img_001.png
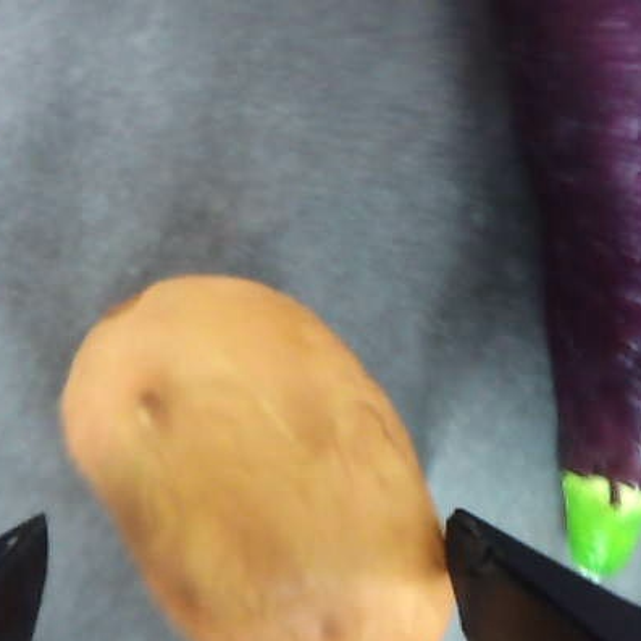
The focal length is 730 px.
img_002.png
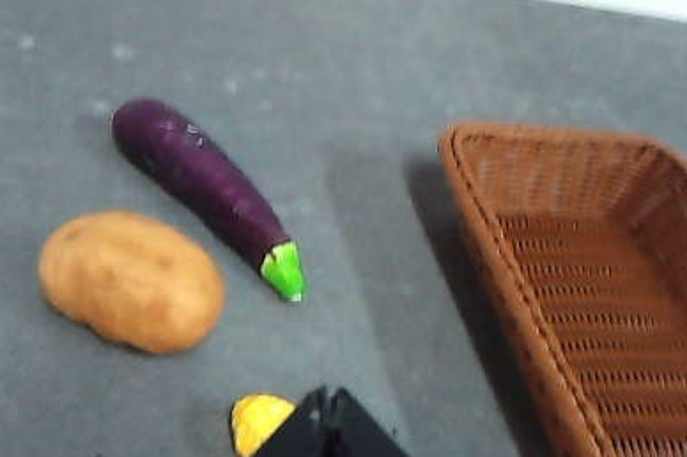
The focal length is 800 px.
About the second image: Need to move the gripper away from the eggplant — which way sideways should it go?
Right

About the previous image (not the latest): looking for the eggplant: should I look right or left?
Right

